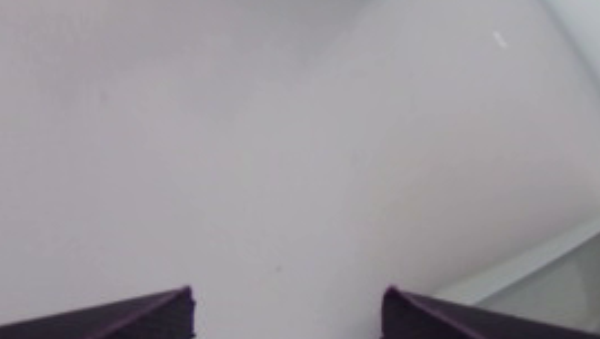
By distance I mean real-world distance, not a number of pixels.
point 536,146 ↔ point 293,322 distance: 297 millimetres
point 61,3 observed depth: 202 millimetres
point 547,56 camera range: 535 millimetres
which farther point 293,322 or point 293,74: point 293,74
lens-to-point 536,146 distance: 396 millimetres
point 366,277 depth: 225 millimetres
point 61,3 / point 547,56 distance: 521 millimetres
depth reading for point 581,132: 483 millimetres
